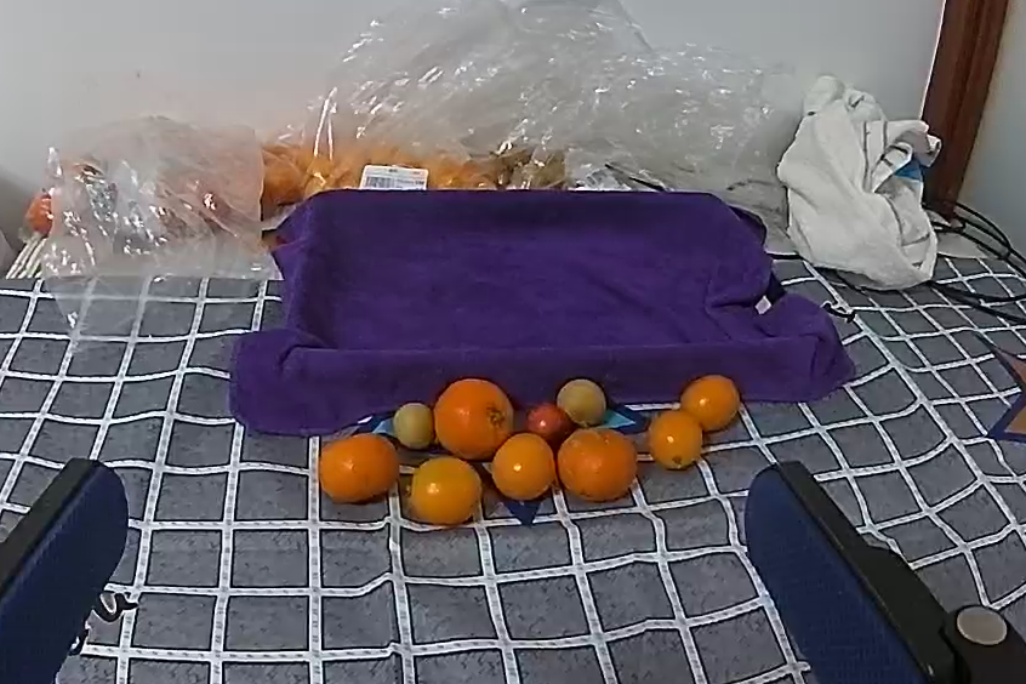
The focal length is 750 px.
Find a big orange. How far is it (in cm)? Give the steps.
Position in the image: (473, 410)
Endpoints: (433, 419), (512, 419)
Apparent span = 512 - 433 = 79 px
Physical span ~ 4.1 cm
Distance from the camera = focal length * physical span / apparent span = 750 * 4.1 / 79 = 38.9 cm
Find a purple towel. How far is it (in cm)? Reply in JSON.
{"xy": [526, 290], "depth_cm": 53.2}
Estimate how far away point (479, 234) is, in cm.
58.9
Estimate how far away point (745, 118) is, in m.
0.673
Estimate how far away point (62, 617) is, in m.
0.080
